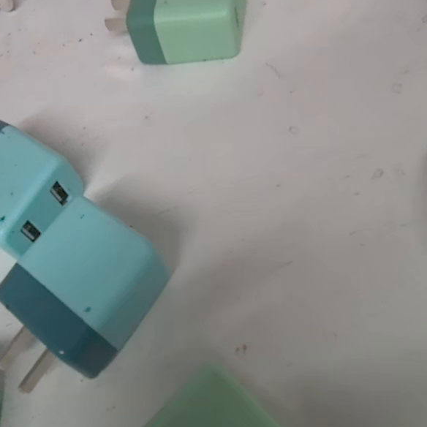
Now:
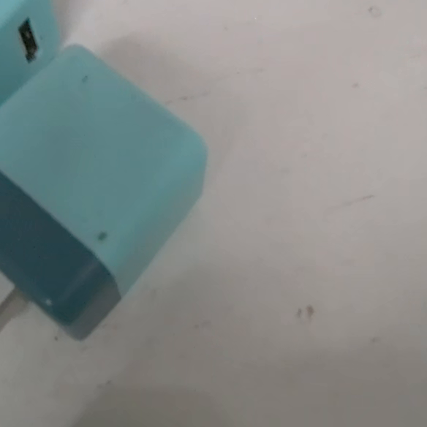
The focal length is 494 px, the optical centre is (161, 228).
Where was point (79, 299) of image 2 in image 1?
[79, 350]
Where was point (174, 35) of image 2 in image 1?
[156, 170]
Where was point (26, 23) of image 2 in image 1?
[56, 183]
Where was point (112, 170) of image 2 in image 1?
[95, 269]
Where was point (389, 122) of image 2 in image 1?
[302, 208]
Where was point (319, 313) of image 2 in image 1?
[251, 349]
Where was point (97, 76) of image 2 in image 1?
[89, 213]
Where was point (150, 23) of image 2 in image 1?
[140, 165]
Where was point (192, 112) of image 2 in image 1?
[167, 220]
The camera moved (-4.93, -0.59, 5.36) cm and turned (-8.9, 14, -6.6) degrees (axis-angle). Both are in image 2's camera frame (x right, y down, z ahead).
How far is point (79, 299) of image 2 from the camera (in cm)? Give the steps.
Same point in image 1: (79, 350)
Lens distortion: small, but non-square pixels can throw off triangulation
Estimated depth ≈ 9.0 cm
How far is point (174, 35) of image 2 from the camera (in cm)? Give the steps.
Same point in image 1: (156, 170)
Lens distortion: small, but non-square pixels can throw off triangulation
Estimated depth ≈ 13.6 cm
